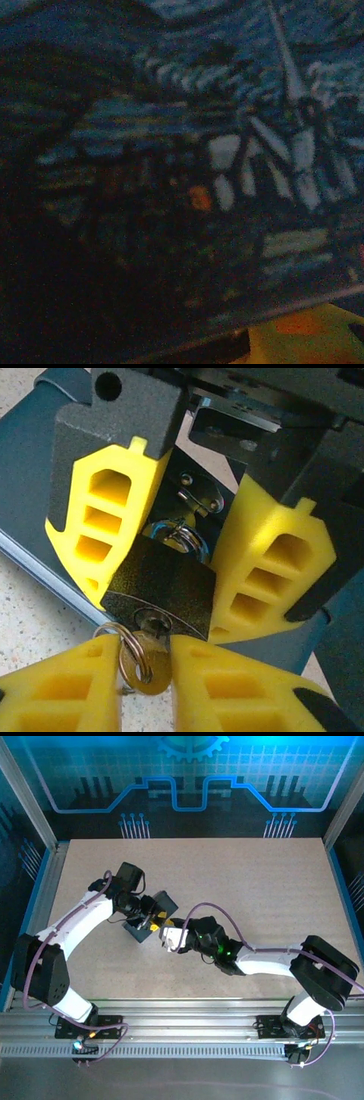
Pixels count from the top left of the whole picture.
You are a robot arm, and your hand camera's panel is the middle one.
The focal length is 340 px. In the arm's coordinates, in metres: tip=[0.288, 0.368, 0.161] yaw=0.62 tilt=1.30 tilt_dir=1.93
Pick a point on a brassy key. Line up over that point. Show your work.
Brassy key: at (147, 666)
Going straight down, the gripper lands at: (145, 652)
Gap right in the image: about -0.003 m
Gap up in the image: about -0.005 m
Image right, in the arm's axes = (cos(yaw), sin(yaw)) = (cos(0.62), sin(0.62)) = (0.814, 0.581)
Image up, in the arm's axes = (-sin(yaw), cos(yaw)) = (-0.581, 0.814)
Move = gap right * image right + gap up * image up = -0.003 * (0.814, 0.581) + (-0.005) * (-0.581, 0.814) = (0.000, -0.006) m
New position = tip + move = (0.288, 0.368) + (0.000, -0.006) = (0.288, 0.362) m
Length of the move = sqrt(0.000^2 + (-0.006)^2) = 0.006 m
Already lined up (within 0.02 m)? 0.006 < 0.02, so yes
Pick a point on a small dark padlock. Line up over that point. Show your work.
Small dark padlock: at (162, 579)
Going straight down, the gripper lands at: (145, 652)
Gap right in the image: about -0.004 m
Gap up in the image: about 0.017 m
Image right, in the arm's axes = (cos(yaw), sin(yaw)) = (cos(0.62), sin(0.62)) = (0.814, 0.581)
Image up, in the arm's axes = (-sin(yaw), cos(yaw)) = (-0.581, 0.814)
Move = gap right * image right + gap up * image up = -0.004 * (0.814, 0.581) + 0.017 * (-0.581, 0.814) = (-0.013, 0.012) m
New position = tip + move = (0.288, 0.368) + (-0.013, 0.012) = (0.275, 0.380) m
Length of the move = sqrt((-0.013)^2 + 0.012^2) = 0.018 m
Already lined up (within 0.02 m)? 0.018 < 0.02, so yes
